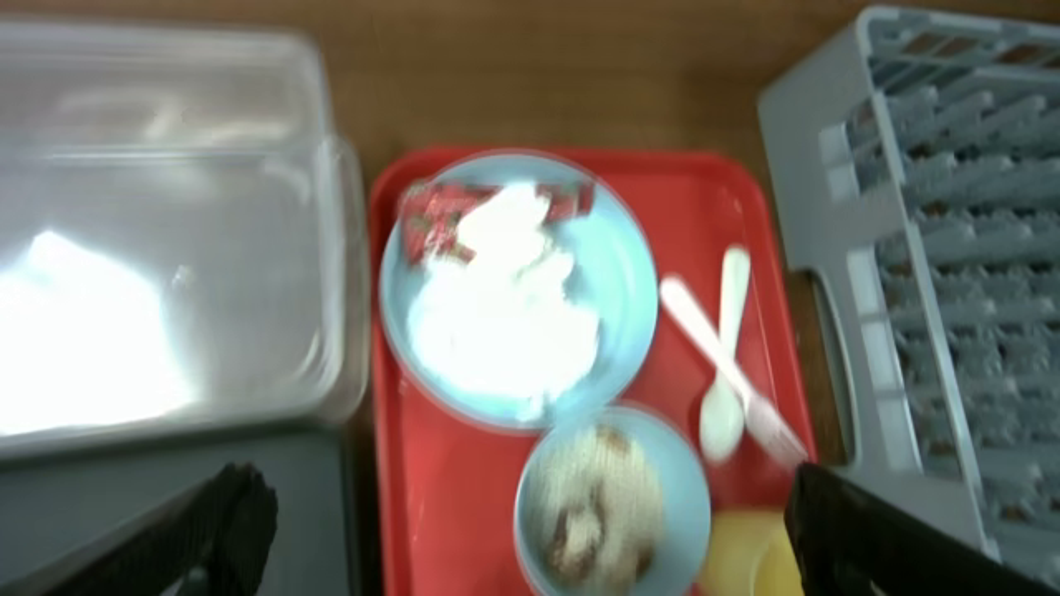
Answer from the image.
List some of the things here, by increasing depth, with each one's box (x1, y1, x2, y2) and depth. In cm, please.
dark gray bin: [0, 430, 364, 596], 28.3 cm
yellow cup: [699, 510, 803, 596], 29.1 cm
light blue bowl: [513, 407, 711, 596], 32.2 cm
clear plastic container: [0, 22, 369, 459], 32.9 cm
red tray: [369, 149, 817, 596], 33.2 cm
red snack wrapper: [399, 182, 595, 263], 34.1 cm
white plastic spoon: [699, 247, 750, 462], 37.6 cm
light blue bowl: [379, 152, 658, 429], 38.8 cm
gray dish rack: [759, 7, 1060, 584], 47.6 cm

